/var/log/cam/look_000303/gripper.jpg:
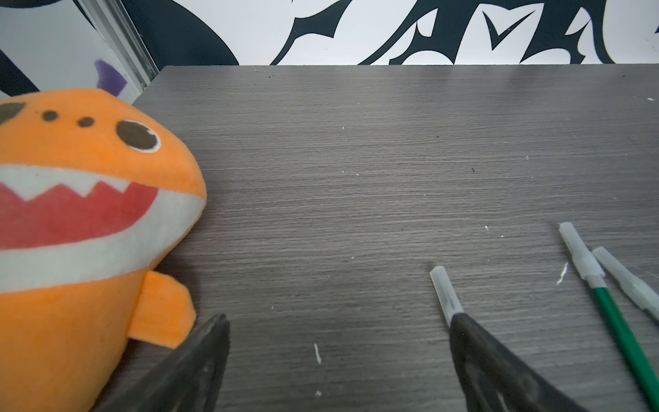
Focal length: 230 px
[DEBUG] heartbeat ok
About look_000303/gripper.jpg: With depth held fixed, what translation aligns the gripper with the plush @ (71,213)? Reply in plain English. Translate 12.5 cm to the left and 3.3 cm up.
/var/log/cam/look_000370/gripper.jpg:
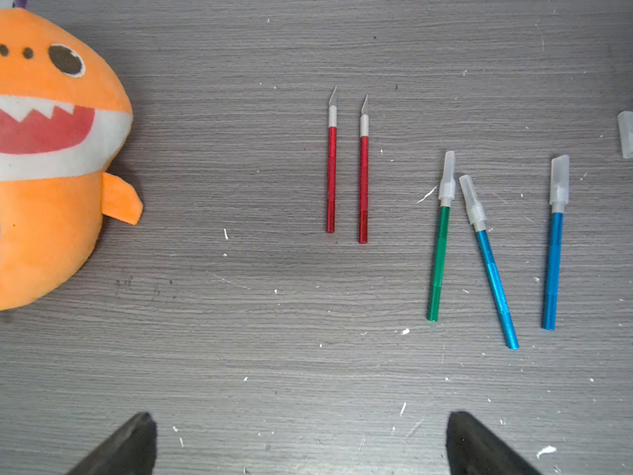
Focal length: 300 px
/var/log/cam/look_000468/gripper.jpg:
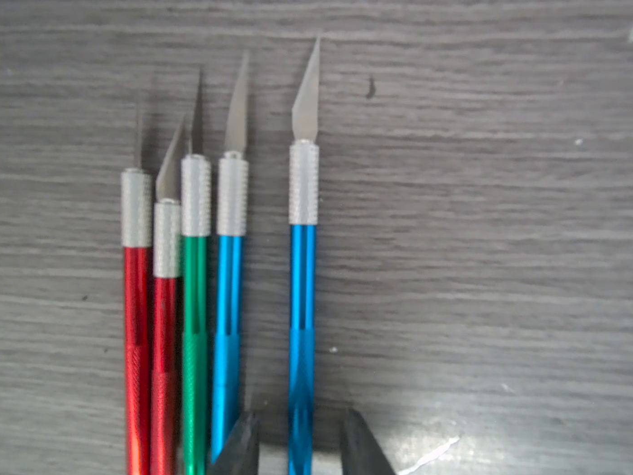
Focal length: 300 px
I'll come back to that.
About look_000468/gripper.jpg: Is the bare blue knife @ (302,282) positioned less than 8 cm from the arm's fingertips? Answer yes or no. yes
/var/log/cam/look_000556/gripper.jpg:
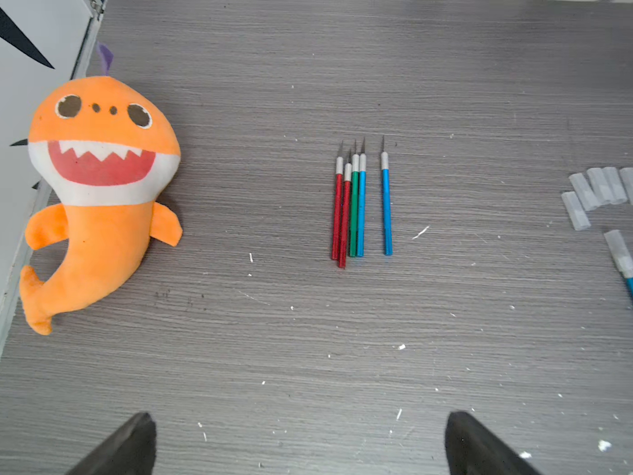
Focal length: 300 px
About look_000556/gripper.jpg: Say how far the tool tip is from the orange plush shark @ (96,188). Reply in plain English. The orange plush shark @ (96,188) is 27.2 cm away.
